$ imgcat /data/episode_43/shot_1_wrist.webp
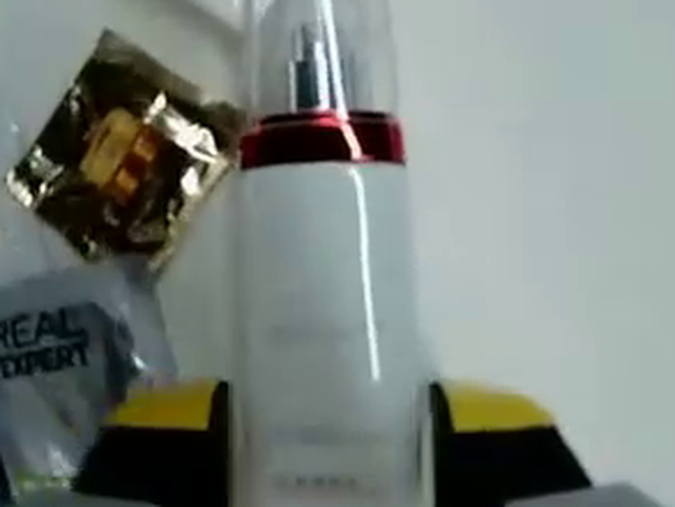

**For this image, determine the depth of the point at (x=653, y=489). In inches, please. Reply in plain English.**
It's about 5.0 inches away.

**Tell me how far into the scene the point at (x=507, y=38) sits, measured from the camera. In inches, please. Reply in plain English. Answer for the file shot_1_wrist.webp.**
About 5.3 inches.

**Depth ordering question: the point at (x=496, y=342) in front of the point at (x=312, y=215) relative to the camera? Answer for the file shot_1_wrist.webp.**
Nope.

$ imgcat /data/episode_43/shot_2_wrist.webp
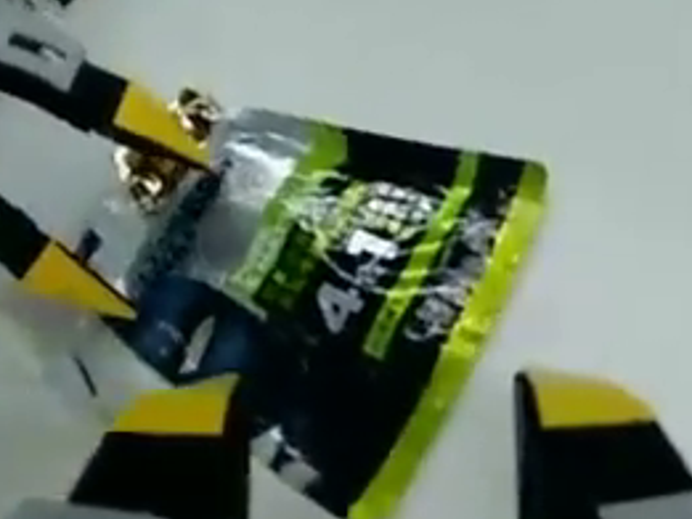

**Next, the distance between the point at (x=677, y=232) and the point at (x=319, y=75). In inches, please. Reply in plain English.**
Straight line: 6.5 inches.

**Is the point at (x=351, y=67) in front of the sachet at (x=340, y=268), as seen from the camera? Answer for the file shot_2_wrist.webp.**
Nope.

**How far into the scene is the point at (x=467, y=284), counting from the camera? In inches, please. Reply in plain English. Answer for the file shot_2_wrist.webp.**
6.2 inches, roughly.

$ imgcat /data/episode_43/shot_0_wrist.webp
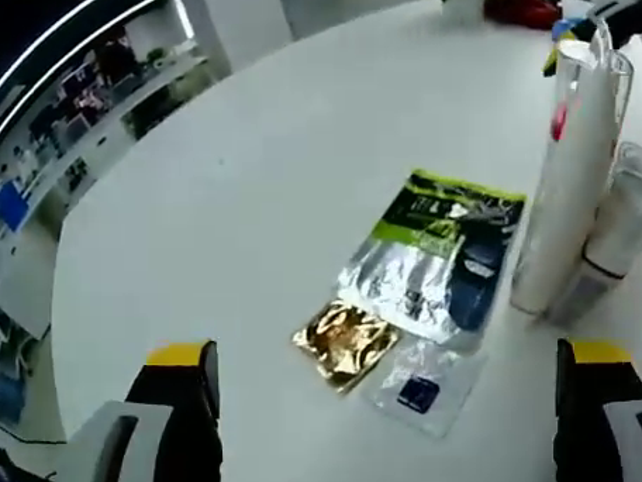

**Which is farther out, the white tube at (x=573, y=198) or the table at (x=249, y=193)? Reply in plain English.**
The table, it's more distant.

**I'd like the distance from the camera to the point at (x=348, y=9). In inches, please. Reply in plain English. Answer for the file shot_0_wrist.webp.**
84.7 inches from the camera.

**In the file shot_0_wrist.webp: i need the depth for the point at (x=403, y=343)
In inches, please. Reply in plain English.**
Somewhere near 7.7 inches.

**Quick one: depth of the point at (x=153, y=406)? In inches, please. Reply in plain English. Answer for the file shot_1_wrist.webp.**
Approximately 3.7 inches.

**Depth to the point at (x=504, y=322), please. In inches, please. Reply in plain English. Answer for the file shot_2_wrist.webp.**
Around 5.8 inches.

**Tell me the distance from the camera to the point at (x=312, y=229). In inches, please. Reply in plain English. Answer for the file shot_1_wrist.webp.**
3.8 inches from the camera.

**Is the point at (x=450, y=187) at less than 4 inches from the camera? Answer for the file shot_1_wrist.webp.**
Nope.

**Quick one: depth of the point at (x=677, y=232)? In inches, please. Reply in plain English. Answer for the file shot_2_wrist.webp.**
About 5.2 inches.

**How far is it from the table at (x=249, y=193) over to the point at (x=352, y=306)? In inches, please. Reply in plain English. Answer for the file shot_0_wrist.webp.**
I get 8.4 inches.

